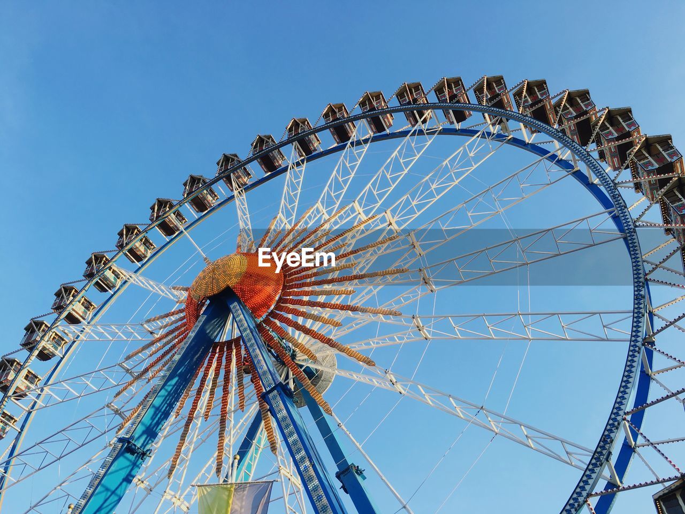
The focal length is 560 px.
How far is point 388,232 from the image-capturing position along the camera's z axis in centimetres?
1884

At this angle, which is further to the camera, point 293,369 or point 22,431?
point 22,431

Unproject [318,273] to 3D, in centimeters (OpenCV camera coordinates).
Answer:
(-65, 44, 1514)

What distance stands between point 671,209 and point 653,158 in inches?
75.6

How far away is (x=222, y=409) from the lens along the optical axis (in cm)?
1385

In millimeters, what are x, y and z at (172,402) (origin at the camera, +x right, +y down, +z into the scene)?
(-4094, 3503, 13398)

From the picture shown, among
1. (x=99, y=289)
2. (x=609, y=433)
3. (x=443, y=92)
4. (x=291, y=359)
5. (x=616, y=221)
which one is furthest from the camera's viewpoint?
(x=99, y=289)

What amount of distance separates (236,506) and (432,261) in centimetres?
843

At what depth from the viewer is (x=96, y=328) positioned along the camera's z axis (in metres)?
19.5

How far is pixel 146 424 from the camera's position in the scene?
12812 mm

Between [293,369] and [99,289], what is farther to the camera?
[99,289]

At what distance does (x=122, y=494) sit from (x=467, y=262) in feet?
32.7

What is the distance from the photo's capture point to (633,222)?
11766 mm

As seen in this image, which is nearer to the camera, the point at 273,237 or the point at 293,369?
the point at 293,369

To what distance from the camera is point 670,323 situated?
1023cm

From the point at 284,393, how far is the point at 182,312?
19.0ft

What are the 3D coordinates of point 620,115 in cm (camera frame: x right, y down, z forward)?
(711, -361, 1427)

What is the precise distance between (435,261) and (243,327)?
19.9 ft

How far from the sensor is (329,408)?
1293 centimetres

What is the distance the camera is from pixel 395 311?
14078mm

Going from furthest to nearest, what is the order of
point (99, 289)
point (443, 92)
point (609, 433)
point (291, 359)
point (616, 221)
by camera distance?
point (99, 289) > point (443, 92) > point (291, 359) > point (616, 221) > point (609, 433)

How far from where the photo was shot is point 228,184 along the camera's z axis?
2380 cm

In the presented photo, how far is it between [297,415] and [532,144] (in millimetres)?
10274
